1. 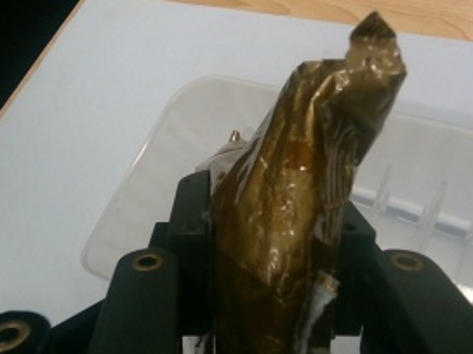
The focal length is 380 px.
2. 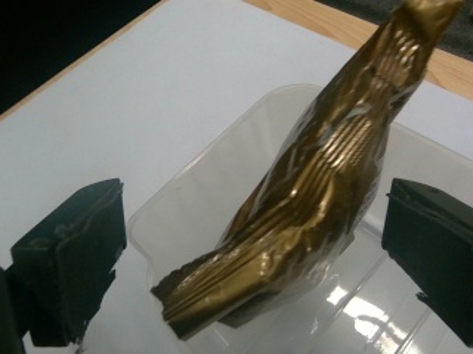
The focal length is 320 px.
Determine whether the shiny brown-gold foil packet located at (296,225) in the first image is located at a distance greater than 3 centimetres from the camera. Yes.
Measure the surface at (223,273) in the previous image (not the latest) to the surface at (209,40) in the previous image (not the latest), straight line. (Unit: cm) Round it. Approximately 31 centimetres.
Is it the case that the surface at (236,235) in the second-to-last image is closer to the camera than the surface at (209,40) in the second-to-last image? Yes.
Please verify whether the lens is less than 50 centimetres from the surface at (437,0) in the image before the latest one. Yes.
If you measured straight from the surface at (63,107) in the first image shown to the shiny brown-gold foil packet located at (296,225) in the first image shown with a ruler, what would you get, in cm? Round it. Approximately 36 centimetres.
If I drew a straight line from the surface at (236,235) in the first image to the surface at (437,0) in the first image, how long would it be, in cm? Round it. Approximately 33 centimetres.
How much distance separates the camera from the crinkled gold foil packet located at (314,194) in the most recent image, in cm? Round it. Approximately 6 centimetres.
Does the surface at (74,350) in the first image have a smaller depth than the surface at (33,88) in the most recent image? Yes.
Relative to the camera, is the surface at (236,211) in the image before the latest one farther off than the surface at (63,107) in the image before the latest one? No.
